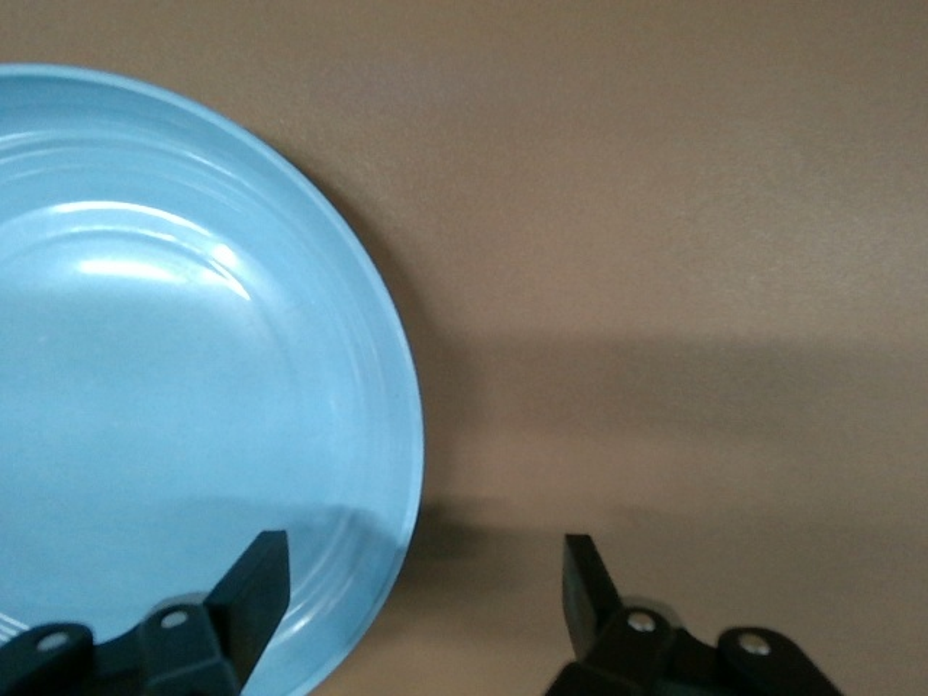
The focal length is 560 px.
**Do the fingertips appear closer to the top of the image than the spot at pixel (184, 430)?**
No

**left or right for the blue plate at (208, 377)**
Left

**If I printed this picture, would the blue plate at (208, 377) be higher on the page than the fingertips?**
Yes

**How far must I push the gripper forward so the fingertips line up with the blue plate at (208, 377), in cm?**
1.2 cm

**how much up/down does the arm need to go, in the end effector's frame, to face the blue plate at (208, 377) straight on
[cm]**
Up: 5.0 cm

